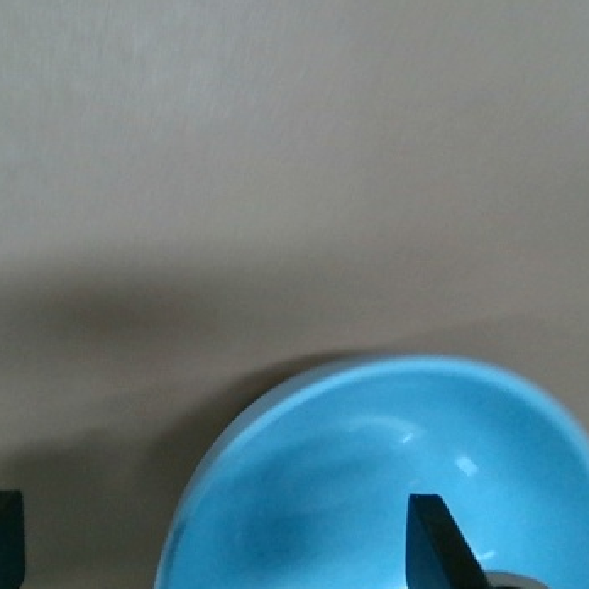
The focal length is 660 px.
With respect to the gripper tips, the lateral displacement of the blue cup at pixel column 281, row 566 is 1.8 cm to the right.
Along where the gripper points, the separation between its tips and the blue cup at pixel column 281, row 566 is 4.7 cm.
